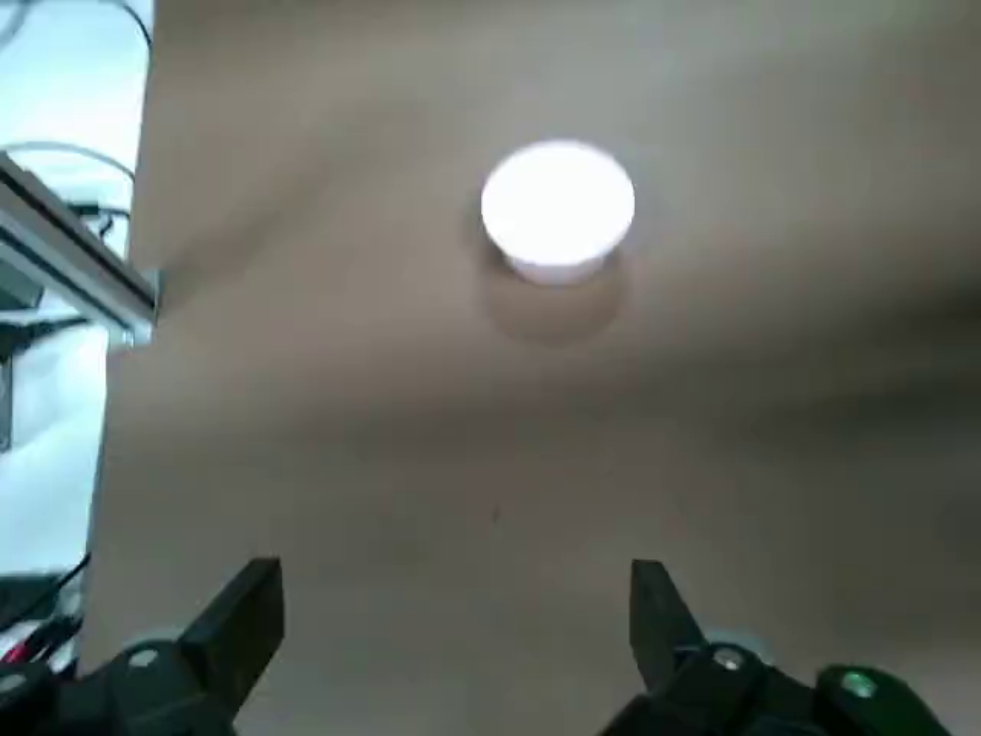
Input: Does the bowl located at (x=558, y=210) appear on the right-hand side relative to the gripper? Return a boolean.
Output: true
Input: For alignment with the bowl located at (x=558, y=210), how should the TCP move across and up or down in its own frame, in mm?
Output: right: 54 mm, up: 140 mm
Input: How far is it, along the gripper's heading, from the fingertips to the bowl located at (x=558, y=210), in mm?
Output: around 331 mm
